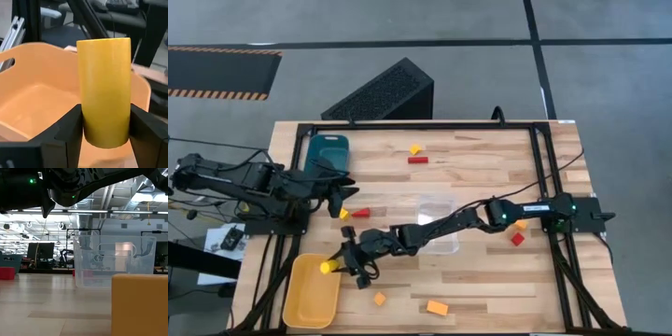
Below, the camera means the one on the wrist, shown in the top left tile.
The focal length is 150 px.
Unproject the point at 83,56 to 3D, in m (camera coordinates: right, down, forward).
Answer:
(0.000, -0.015, 0.081)

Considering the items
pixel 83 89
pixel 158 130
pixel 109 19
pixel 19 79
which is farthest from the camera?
pixel 109 19

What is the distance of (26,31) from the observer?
271mm

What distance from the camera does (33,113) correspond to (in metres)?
0.230

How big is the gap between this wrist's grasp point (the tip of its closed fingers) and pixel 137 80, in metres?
0.118

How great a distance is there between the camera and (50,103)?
249 mm

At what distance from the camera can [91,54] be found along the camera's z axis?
7.8 cm

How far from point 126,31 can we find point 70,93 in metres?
0.446

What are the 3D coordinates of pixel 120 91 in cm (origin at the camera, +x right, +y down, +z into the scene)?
(2.0, 0.4, 8.1)

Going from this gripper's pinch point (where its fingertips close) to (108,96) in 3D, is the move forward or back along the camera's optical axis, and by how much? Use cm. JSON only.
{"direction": "back", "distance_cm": 2.8}

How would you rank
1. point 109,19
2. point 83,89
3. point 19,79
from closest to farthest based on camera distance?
point 83,89
point 19,79
point 109,19

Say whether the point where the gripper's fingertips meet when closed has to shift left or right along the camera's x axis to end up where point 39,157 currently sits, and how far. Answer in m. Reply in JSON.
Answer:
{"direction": "left", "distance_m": 0.024}

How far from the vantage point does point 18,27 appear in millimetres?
260

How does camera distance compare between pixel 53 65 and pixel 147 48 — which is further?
pixel 147 48

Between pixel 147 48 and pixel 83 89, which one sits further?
pixel 147 48

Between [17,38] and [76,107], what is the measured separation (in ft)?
0.721

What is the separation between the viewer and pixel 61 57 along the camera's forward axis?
9.84 inches

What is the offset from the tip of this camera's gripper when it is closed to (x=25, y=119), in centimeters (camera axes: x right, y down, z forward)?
(-9.8, 3.2, 11.1)

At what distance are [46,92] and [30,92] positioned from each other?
0.027 meters

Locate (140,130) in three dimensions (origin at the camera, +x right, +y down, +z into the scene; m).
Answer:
(0.028, 0.023, 0.075)

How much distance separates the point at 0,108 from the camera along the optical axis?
0.222 meters

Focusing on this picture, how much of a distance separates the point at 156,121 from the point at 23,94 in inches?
8.94

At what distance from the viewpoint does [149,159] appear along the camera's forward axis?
0.067 metres

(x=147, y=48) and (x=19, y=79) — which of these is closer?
(x=19, y=79)

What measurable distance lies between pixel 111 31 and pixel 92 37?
41.4cm

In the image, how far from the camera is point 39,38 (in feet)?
0.939

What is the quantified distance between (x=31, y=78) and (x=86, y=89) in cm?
20.5
